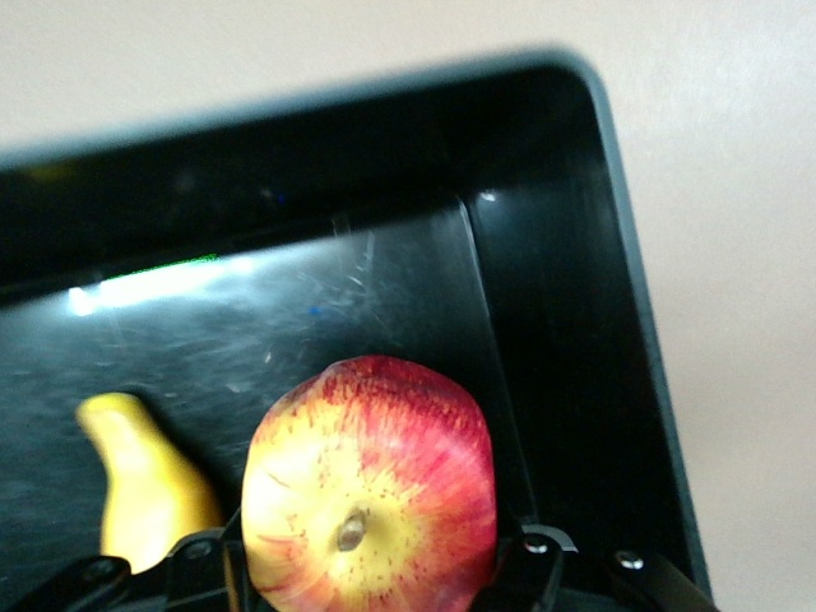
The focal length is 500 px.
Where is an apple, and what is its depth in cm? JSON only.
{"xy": [371, 492], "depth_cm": 11.2}
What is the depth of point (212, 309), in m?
0.195
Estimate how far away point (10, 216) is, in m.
0.115
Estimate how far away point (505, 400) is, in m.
0.219
